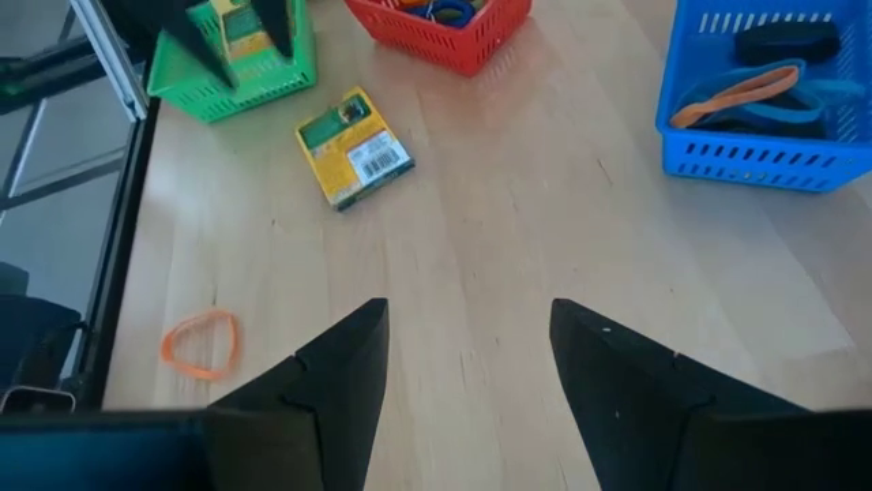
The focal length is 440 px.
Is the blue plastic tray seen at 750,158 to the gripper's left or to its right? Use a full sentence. The side of the gripper that the blue plastic tray seen at 750,158 is on is the right.
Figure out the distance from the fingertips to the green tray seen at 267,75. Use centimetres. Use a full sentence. The green tray seen at 267,75 lies roughly 37.5 cm from the fingertips.
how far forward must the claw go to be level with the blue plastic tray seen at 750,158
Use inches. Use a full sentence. In the gripper's forward direction, the gap from the tips to the blue plastic tray seen at 750,158 measures 5.8 in.
